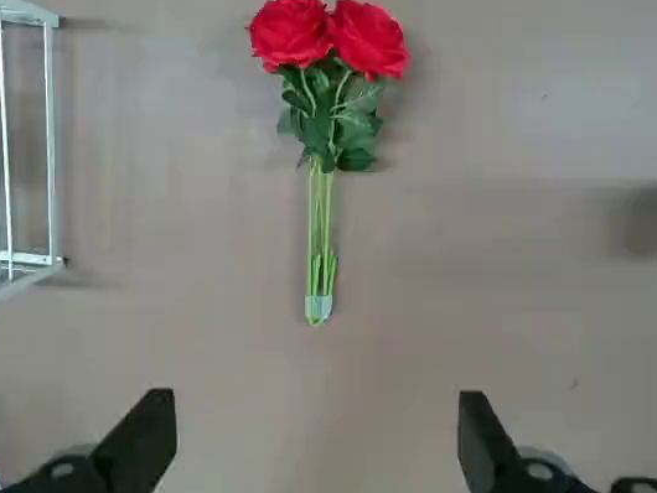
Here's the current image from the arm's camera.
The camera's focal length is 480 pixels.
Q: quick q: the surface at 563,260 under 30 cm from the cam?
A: no
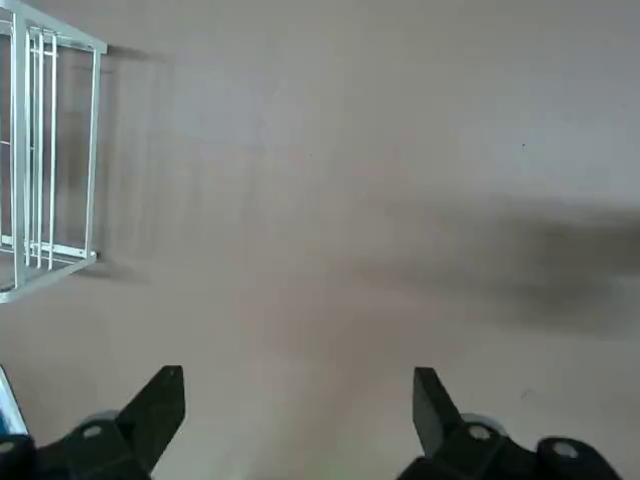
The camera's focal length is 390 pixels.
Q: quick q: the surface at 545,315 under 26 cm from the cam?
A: no
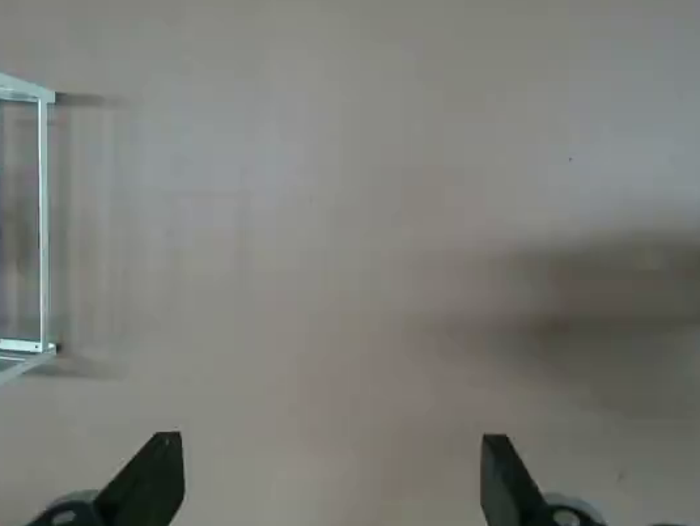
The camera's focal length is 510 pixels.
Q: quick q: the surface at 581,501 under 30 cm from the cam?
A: no
